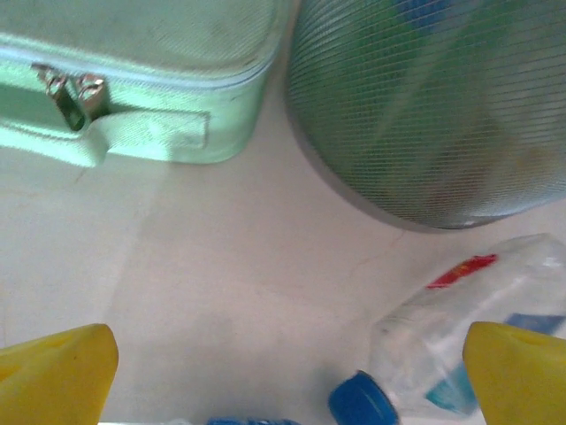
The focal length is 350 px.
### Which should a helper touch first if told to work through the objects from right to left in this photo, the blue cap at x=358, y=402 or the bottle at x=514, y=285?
the bottle

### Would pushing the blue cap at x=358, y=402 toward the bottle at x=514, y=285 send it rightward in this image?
yes

